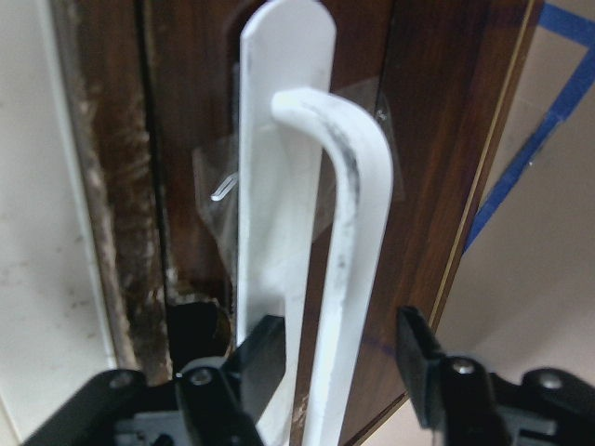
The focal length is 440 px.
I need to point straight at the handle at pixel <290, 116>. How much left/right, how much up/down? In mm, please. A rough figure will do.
left by 14 millimeters, up by 74 millimeters

